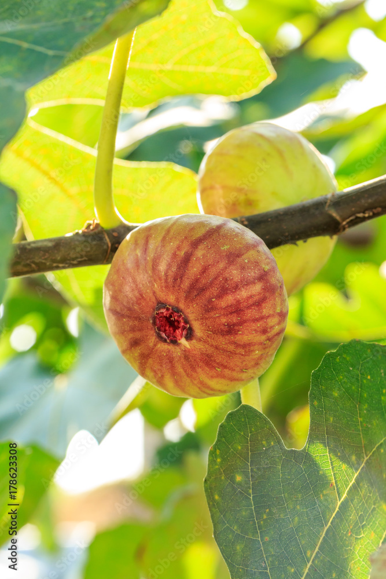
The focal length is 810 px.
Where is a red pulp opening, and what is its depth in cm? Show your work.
Pixel: (171, 323)
Opposite edges: (158, 305), (180, 339)
Apparent size = √((180 − 158)² + (339 − 305)²) = 40 px
Actual size ≈ 1.0 cm
Depth = focal length × actual size ÷ apparent size = 810 × 1.0 ÷ 40 = 20.2 cm
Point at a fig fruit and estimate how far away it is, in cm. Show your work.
Pixel: (195, 305)
Opposite edges: (131, 232), (260, 374)
Apparent size = √((260 − 131)² + (374 − 232)²) = 192 px
Actual size ≈ 4.7 cm
Depth = focal length × actual size ÷ apparent size = 810 × 4.7 ÷ 192 = 19.8 cm
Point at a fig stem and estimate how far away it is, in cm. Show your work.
Pixel: (109, 135)
Opposite edges: (102, 225), (125, 34)
Apparent size = √((125 − 102)² + (225 − 34)²) = 192 px
Actual size ≈ 5.5 cm
Depth = focal length × actual size ÷ apparent size = 810 × 5.5 ÷ 192 = 23.2 cm
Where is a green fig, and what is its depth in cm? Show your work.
Pixel: (268, 187)
Opposite edges: (230, 131), (321, 267)
Apparent size = √((321 − 230)² + (267 − 131)²) = 164 px
Actual size ≈ 5.2 cm
Depth = focal length × actual size ÷ apparent size = 810 × 5.2 ÷ 164 = 25.7 cm
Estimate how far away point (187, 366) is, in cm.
20.3
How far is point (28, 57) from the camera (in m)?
0.185
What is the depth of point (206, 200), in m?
0.263
